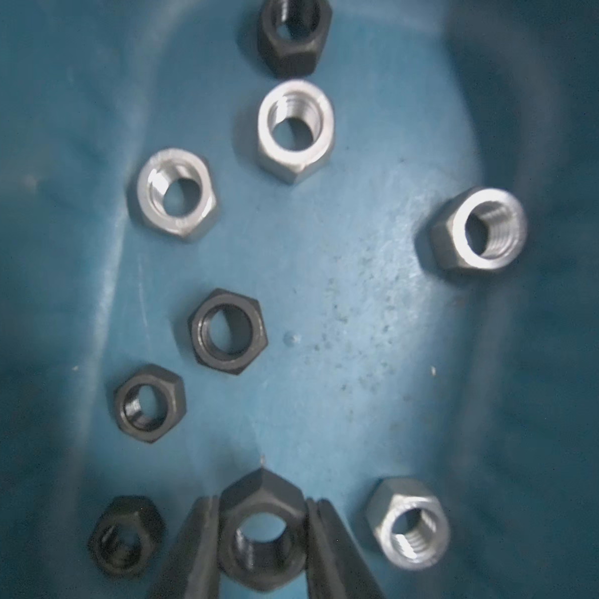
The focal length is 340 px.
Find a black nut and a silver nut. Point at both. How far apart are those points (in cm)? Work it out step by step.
Black nut: pixel (123, 556), depth ≈ 11.3 cm
Silver nut: pixel (406, 512), depth ≈ 11.6 cm
Gap in the image plane ≈ 9.7 cm
Depth gap = 11.6 - 11.3 = 0.3 cm
Total distance = √(gap in the image plane² + depth gap²) = √(9.7² + 0.3²) = 9.7 cm
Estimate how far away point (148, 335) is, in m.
0.116
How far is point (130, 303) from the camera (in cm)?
11.6
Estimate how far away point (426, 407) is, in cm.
11.8
